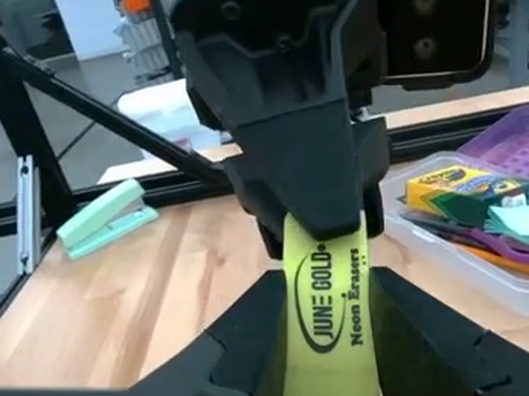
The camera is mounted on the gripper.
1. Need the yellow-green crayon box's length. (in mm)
102
